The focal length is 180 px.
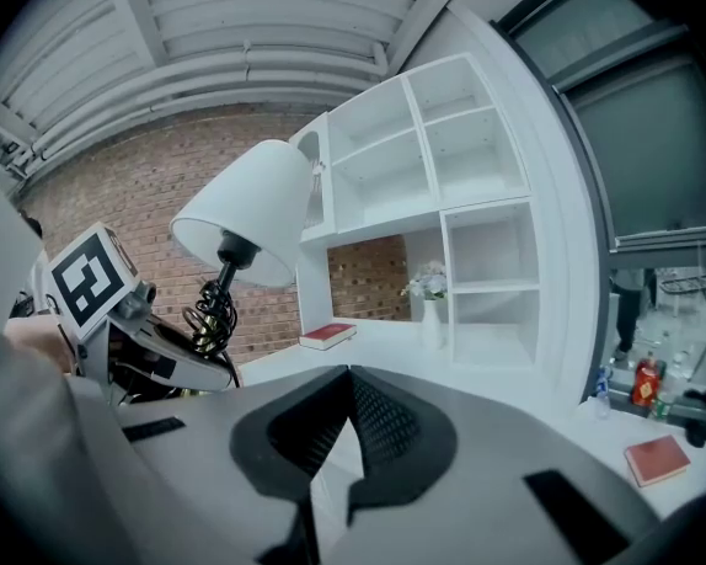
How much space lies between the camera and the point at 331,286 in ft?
3.97

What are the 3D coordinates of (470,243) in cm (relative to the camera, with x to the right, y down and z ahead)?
(55.1, -18.3, 77.7)

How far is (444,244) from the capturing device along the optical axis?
1.709 ft

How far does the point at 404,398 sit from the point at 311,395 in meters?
0.04

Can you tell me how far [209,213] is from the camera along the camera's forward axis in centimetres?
13.7

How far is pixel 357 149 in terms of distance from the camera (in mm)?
889

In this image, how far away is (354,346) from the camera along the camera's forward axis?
811 millimetres

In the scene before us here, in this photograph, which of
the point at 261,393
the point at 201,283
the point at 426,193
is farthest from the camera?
the point at 201,283

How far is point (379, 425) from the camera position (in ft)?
0.24

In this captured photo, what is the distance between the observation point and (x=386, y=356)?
68.2 cm

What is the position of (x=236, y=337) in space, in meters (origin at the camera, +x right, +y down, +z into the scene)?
(-0.722, 0.347, 1.027)

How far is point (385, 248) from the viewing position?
1330 millimetres

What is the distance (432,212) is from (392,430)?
59.4 centimetres

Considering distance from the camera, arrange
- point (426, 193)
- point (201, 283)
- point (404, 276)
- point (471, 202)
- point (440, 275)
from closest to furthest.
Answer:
point (471, 202)
point (440, 275)
point (426, 193)
point (201, 283)
point (404, 276)

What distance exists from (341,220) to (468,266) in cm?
62.7

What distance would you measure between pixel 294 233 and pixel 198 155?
1.46 metres

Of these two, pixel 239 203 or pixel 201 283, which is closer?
pixel 239 203

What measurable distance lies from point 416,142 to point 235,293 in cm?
122.2

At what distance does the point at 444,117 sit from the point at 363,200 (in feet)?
1.78

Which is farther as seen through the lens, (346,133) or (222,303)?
(346,133)

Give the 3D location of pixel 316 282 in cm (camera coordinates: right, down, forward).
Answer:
(-20.1, 0.0, 101.5)

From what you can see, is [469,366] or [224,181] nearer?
[224,181]

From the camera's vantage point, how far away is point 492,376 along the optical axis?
1.422 ft
